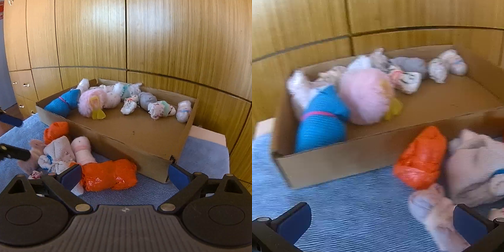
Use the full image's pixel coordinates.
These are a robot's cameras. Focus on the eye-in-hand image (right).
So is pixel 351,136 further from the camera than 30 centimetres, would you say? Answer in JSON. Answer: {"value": false}
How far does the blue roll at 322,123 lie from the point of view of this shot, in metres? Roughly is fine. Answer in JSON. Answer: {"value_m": 0.20}
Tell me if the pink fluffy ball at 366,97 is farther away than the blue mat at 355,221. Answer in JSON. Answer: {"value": true}
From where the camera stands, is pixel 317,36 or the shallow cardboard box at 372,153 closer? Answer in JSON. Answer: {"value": "shallow cardboard box at 372,153"}
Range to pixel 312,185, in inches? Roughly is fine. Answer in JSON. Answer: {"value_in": 8}
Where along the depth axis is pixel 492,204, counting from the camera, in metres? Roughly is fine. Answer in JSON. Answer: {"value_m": 0.16}
